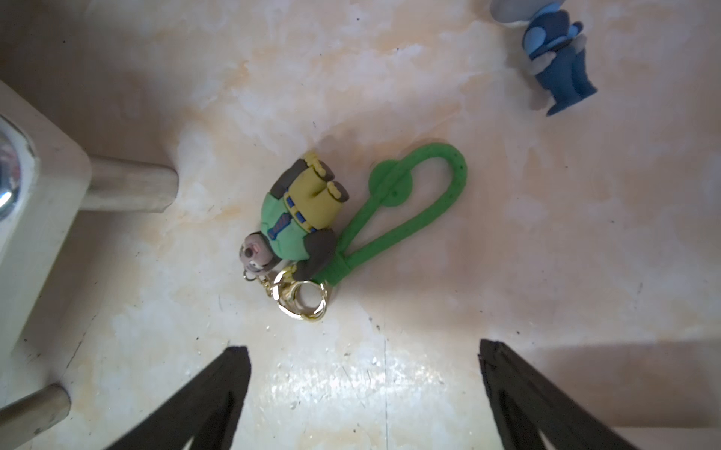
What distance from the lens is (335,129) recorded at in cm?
13.6

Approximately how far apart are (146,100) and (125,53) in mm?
32

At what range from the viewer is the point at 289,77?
14.0cm

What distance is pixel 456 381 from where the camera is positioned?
128 millimetres

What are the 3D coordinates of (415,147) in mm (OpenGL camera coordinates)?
(27, 35, -129)

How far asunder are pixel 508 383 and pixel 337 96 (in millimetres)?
137

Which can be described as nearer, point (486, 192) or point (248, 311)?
point (486, 192)

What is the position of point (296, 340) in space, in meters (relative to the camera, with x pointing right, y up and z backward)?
(-0.037, -0.063, -0.142)

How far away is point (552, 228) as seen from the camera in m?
0.120

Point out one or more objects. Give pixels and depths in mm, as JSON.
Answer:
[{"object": "green figure keychain", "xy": [296, 221], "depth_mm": 119}]

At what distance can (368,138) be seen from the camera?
0.133 meters

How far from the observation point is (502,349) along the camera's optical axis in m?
0.087

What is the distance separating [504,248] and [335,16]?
0.467 feet

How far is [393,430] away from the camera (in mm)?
134

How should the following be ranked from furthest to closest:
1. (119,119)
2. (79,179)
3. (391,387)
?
(119,119) > (391,387) > (79,179)

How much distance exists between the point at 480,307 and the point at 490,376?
0.128ft

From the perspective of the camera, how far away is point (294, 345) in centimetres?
14.2

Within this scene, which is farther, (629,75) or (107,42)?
(107,42)
